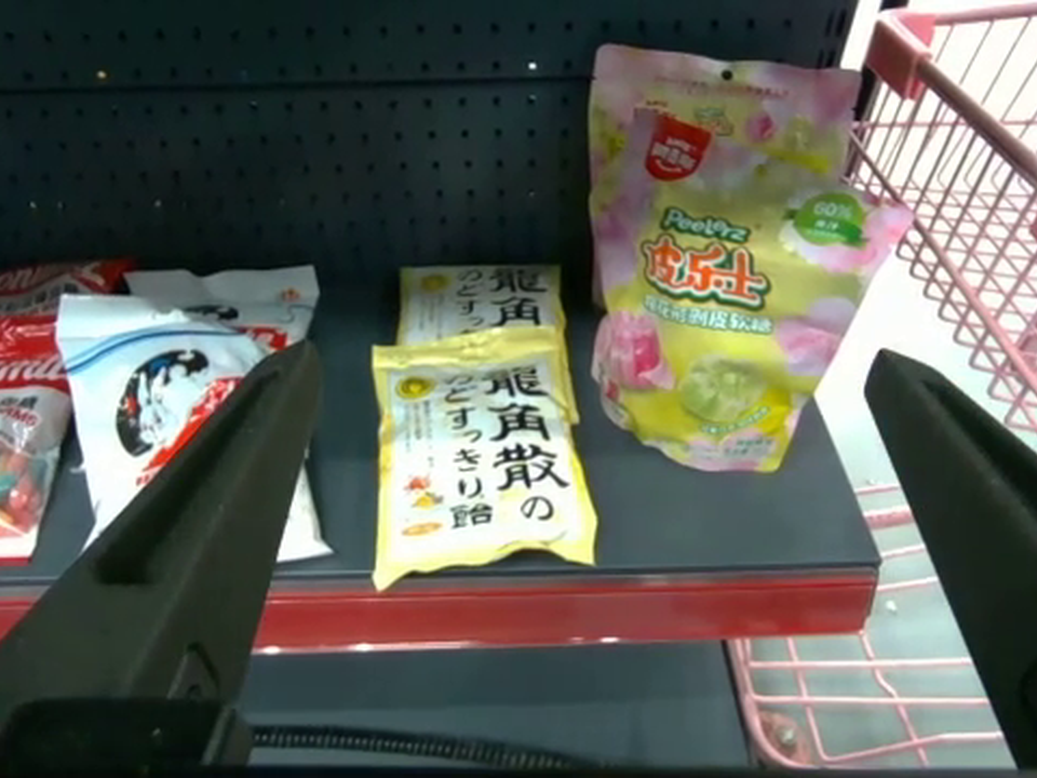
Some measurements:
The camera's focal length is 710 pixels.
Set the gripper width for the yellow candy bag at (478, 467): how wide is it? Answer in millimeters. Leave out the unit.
116
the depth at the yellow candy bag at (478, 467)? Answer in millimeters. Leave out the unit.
416
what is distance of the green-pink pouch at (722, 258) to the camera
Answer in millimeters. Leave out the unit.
373
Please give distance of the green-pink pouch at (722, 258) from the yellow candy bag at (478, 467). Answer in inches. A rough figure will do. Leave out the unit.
7
